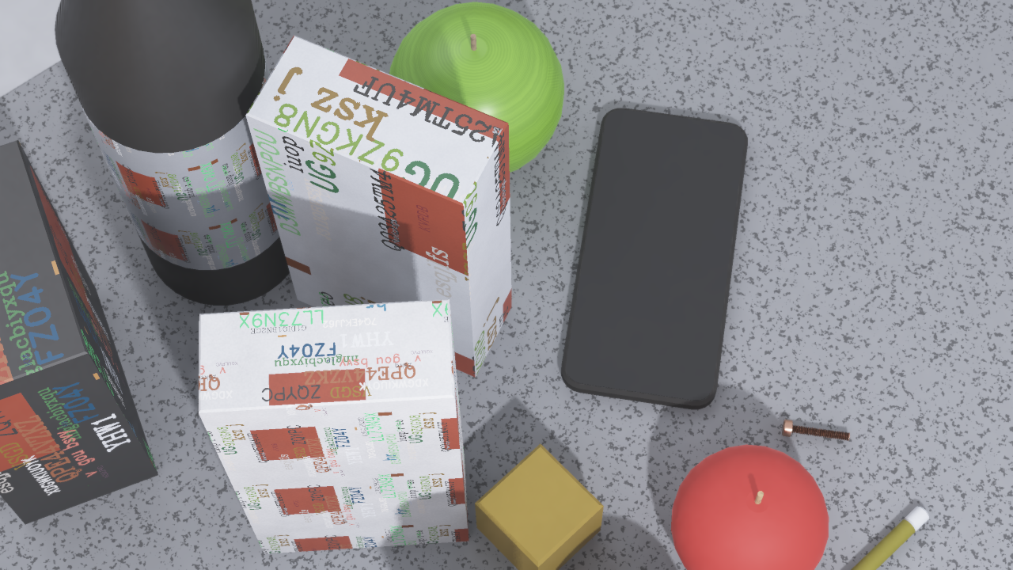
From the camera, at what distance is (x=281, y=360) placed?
0.66 metres

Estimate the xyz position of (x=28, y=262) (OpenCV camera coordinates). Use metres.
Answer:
(-0.184, -0.009, 0.709)

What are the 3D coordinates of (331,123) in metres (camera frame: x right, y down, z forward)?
(-0.066, -0.061, 0.700)

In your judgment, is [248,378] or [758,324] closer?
[248,378]

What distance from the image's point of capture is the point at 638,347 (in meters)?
0.84

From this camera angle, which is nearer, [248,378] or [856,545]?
[248,378]

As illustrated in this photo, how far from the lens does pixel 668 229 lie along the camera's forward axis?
866mm

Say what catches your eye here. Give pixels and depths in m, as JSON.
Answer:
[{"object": "block", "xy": [539, 514], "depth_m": 0.778}, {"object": "box", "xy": [386, 192], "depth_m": 0.706}]

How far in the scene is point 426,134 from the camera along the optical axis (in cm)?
69.7

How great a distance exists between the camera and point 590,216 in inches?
34.23

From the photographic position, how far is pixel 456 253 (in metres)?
0.73

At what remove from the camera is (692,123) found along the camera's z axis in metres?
0.89

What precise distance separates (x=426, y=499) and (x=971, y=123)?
33.9 centimetres

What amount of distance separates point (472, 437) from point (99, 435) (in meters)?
0.17

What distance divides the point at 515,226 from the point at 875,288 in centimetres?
17.2

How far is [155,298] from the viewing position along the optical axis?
863mm

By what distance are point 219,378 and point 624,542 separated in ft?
0.77
